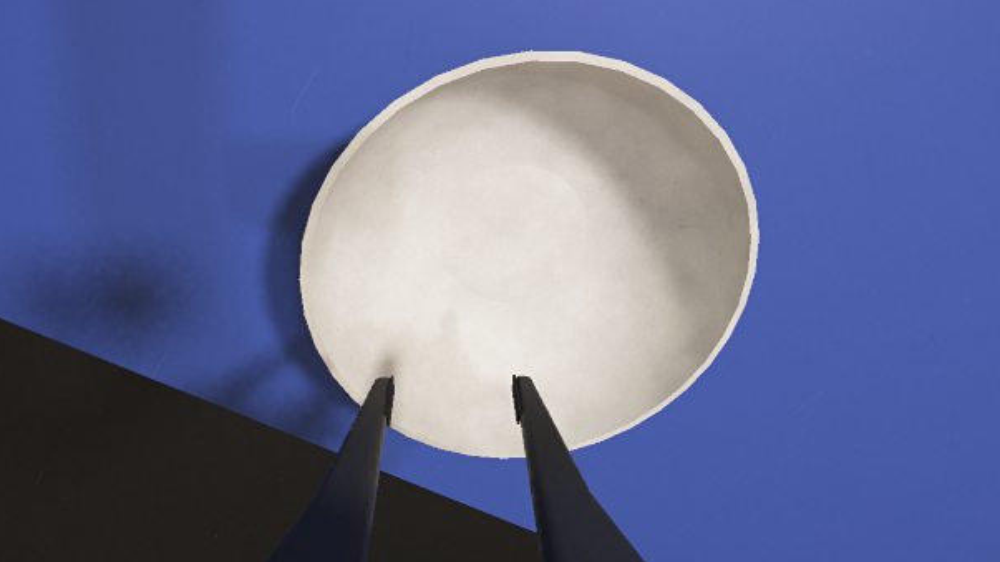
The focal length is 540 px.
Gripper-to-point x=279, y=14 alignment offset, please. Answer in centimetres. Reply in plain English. To center point x=279, y=14 on the tool axis, the gripper moves 6.8 centimeters to the left and 9.6 centimeters up.
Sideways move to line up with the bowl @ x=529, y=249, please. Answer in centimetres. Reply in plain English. The lateral shift required before the jaws line up with the bowl is 3.8 centimeters to the right.
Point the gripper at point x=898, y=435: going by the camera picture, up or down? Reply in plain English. For the fingers to point right at point x=898, y=435, the wrist-cam view says move down.
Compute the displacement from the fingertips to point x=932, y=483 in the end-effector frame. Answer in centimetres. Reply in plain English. In gripper coordinates, the offset from the fingertips to point x=932, y=483 is 33.5 centimeters to the right, 20.6 centimeters down and 12.3 centimeters forward.
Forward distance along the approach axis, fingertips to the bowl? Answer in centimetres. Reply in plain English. Only counting the approach direction, the bowl is forward of the fingertip plane by 10.9 centimeters.
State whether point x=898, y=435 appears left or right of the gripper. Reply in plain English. From the hand's current position, point x=898, y=435 is to the right.
